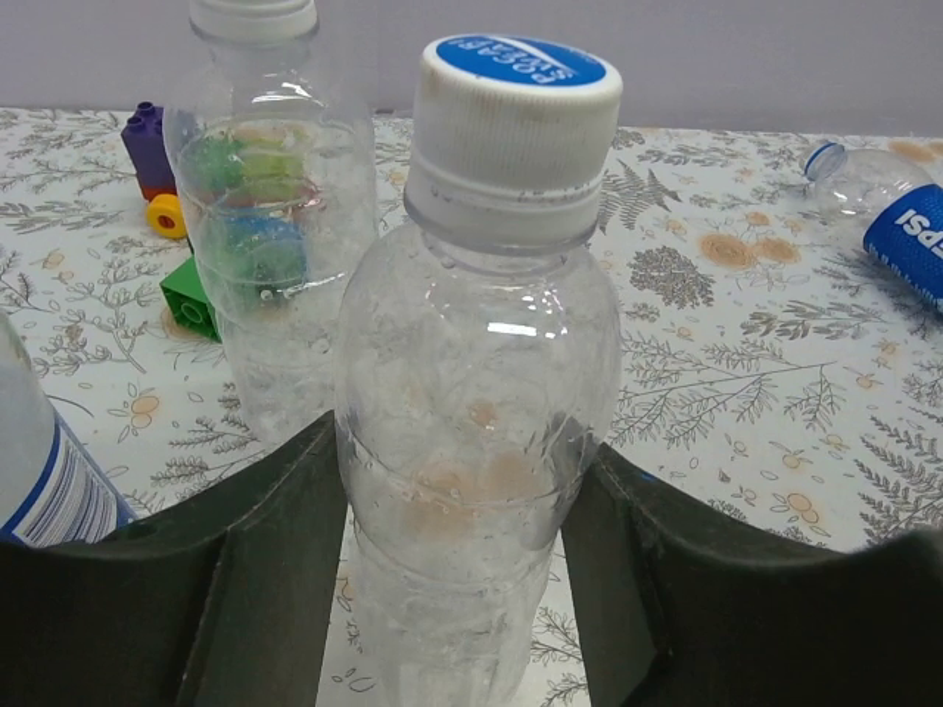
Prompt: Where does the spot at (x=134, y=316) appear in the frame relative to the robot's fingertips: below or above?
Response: above

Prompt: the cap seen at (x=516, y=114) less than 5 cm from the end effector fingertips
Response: no

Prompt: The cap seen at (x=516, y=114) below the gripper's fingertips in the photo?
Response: no

